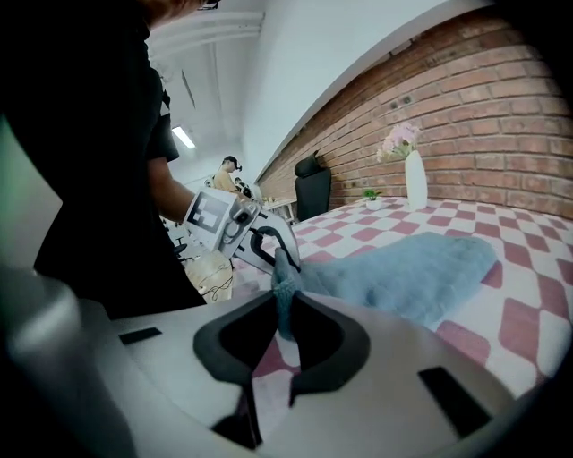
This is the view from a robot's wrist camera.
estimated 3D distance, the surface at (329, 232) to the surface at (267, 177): 2.91 m.
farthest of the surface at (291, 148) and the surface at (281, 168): The surface at (281, 168).
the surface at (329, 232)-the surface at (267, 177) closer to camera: The surface at (329, 232).
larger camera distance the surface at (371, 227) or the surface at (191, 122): The surface at (191, 122).
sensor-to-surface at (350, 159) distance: 0.79 m.
